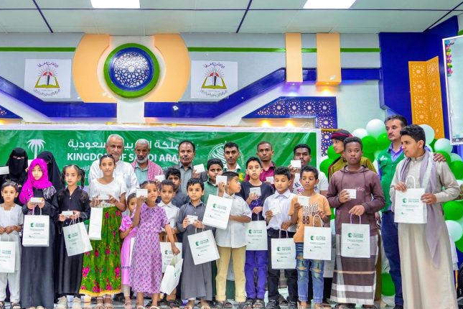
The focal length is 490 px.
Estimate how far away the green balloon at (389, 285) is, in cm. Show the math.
Edge pixels: (387, 273), (388, 296)
True size ~ 23.6 cm
Size in the image = sqrt((388 - 387)**2 + (296 - 273)**2) = 23 px
Distance = focal length * true size / size in the image = 490 * 23.6 / 23 = 502.8 cm
